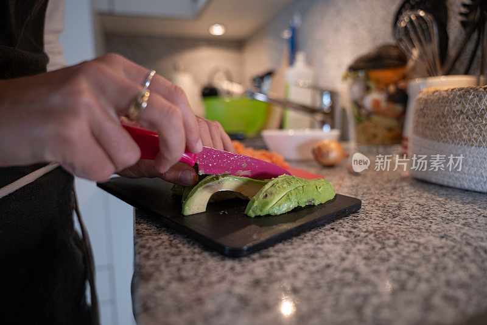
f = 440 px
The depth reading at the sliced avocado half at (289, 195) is 50.7 cm.
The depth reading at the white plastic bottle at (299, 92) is 116.8 cm.
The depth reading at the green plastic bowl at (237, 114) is 128.8 cm.
